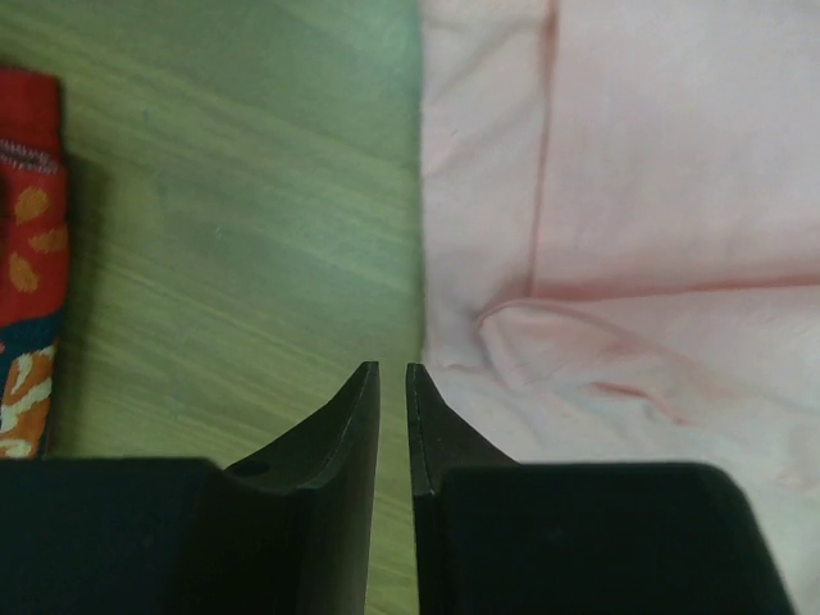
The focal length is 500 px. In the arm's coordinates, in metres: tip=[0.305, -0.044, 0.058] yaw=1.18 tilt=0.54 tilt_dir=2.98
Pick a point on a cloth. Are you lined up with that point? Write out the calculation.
Cloth: pixel (622, 147)
Going straight down, the gripper lands at: (413, 321)
Offset right in the picture ≈ 0.067 m
Offset up in the picture ≈ 0.065 m
Picture right, in the arm's axes = (cos(yaw), sin(yaw)) = (cos(1.18), sin(1.18)) = (0.381, 0.925)
Picture up, in the arm's axes = (-sin(yaw), cos(yaw)) = (-0.925, 0.381)
Move = offset right × picture right + offset up × picture up = 0.067 × (0.381, 0.925) + 0.065 × (-0.925, 0.381) = (-0.035, 0.087) m
Goal = tip + move = (0.305, -0.044) + (-0.035, 0.087) = (0.270, 0.043) m
Distance to move = √((-0.035)² + 0.087²) = 0.094 m
Lined up (within 0.02 m)? 0.094 ≥ 0.02, so no
